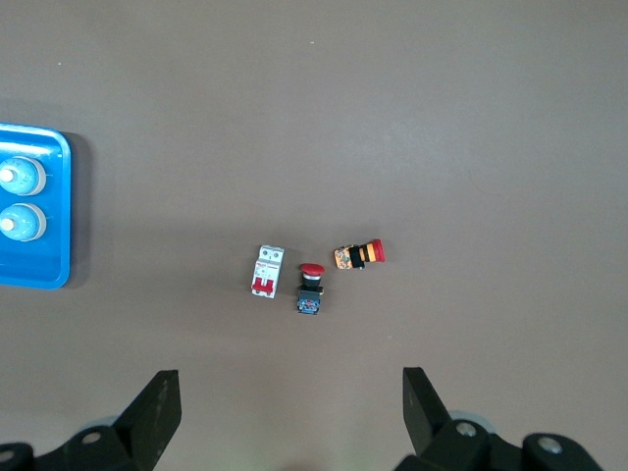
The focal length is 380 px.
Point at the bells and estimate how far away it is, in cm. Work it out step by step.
Pixel: (18, 178)
Edge pixels: (23, 157), (23, 195)
Size in pixels = 195 - 157 = 38 px
Real size ~ 6.1 cm
Depth = focal length * real size / size in pixels = 380 * 6.1 / 38 = 61.0 cm
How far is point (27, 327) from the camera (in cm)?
67.2
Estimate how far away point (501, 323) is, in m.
0.64
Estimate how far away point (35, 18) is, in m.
0.59
